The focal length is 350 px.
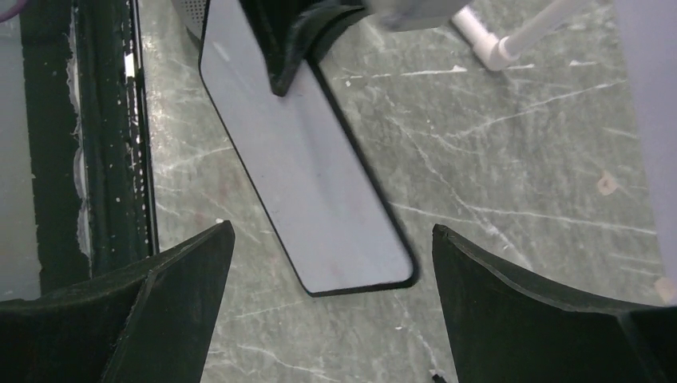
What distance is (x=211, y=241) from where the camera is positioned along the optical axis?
0.126 metres

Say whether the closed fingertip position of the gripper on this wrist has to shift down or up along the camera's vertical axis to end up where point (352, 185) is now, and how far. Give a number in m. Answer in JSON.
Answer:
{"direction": "up", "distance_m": 0.022}

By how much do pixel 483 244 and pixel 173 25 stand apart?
0.502 m

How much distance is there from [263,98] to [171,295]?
23.8 centimetres

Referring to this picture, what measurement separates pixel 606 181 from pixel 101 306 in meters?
0.635

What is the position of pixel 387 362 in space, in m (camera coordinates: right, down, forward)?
(0.055, 0.223, 0.444)

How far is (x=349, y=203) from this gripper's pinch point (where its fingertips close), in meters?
0.106

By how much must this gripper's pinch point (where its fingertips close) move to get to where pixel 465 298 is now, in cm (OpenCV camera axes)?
(4.3, 1.5, -4.3)

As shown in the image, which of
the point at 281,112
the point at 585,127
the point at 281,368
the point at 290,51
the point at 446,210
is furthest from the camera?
the point at 585,127

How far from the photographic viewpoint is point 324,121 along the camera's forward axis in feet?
0.781

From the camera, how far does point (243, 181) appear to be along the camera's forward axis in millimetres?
435

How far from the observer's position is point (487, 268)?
0.096 m

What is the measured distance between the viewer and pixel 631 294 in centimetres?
51.1

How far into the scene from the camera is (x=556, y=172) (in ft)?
1.668

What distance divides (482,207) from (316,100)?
33.9 cm

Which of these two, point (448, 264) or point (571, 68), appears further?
point (571, 68)

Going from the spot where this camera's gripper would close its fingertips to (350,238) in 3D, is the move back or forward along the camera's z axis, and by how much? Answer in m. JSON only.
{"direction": "forward", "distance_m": 0.124}

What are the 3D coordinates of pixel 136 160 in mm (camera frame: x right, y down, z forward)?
(-252, -35, 416)

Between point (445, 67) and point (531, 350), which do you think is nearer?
point (531, 350)

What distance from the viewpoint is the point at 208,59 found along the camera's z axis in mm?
387

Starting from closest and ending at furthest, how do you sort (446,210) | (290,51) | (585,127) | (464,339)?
1. (464,339)
2. (290,51)
3. (446,210)
4. (585,127)

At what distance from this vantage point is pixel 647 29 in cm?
51.4

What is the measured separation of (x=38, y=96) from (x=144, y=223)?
191 millimetres

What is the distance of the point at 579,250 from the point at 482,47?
326 millimetres

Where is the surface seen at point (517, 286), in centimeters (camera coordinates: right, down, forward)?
(4.1, 2.3, 8.3)

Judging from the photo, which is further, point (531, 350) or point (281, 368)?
point (281, 368)

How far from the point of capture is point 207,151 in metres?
0.431
